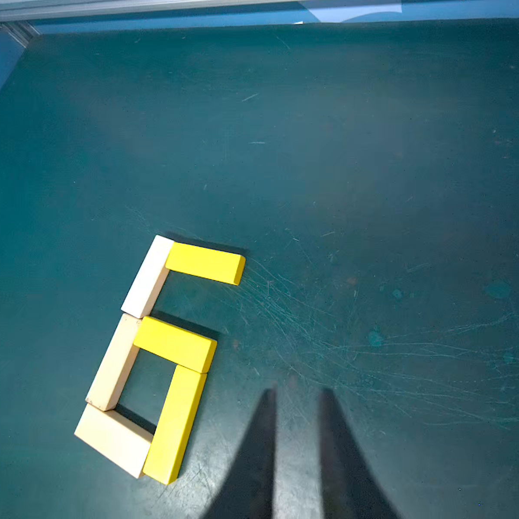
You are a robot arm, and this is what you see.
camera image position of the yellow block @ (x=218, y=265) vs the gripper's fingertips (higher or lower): Higher.
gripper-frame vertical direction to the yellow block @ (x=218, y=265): Down.
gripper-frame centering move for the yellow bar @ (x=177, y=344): 4.8 inches left, 5.3 inches down.
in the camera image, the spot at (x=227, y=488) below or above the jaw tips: Below.
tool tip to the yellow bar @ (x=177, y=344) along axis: 6.7 inches.
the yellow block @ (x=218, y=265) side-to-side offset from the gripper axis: 3.3 inches left.
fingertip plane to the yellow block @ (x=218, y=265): 8.7 inches.
